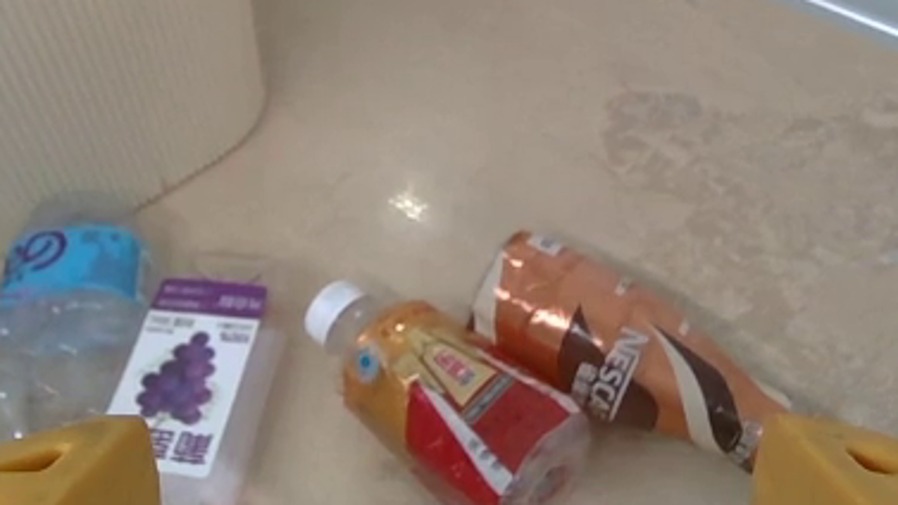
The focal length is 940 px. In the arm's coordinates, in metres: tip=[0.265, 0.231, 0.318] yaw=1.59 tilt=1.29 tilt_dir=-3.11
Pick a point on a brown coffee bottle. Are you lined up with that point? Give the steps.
Brown coffee bottle: at (634, 353)
Going straight down, the gripper lands: below the picture
Offset right in the picture: about 0.062 m
Offset up in the picture: about 0.174 m
Picture right, in the arm's axes = (cos(yaw), sin(yaw)) = (cos(1.59), sin(1.59)) = (-0.019, 1.000)
Picture up, in the arm's axes = (-sin(yaw), cos(yaw)) = (-1.000, -0.019)
Move = offset right * picture right + offset up * picture up = 0.062 * (-0.019, 1.000) + 0.174 * (-1.000, -0.019) = (-0.175, 0.059) m
New position = tip + move = (0.265, 0.231) + (-0.175, 0.059) = (0.090, 0.290) m
Distance to move = sqrt((-0.175)^2 + 0.059^2) = 0.185 m
Lined up (within 0.02 m)? 0.185 >= 0.02, so no
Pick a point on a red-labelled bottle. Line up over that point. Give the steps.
Red-labelled bottle: at (456, 418)
Going straight down, the gripper lands: below the picture
Offset right in the picture: about -0.011 m
Offset up in the picture: about 0.143 m
Picture right, in the arm's axes = (cos(yaw), sin(yaw)) = (cos(1.59), sin(1.59)) = (-0.019, 1.000)
Picture up, in the arm's axes = (-sin(yaw), cos(yaw)) = (-1.000, -0.019)
Move = offset right * picture right + offset up * picture up = -0.011 * (-0.019, 1.000) + 0.143 * (-1.000, -0.019) = (-0.143, -0.014) m
New position = tip + move = (0.265, 0.231) + (-0.143, -0.014) = (0.122, 0.217) m
Distance to move = sqrt((-0.143)^2 + (-0.014)^2) = 0.144 m
Already lined up (within 0.02 m)? 0.144 >= 0.02, so no
